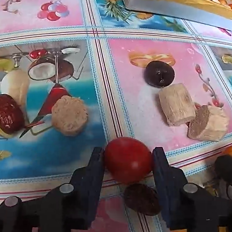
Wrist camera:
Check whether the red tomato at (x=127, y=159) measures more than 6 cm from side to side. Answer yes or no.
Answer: no
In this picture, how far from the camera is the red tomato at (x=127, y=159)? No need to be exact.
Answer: about 11 cm
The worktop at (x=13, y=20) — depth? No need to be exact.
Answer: about 18 cm
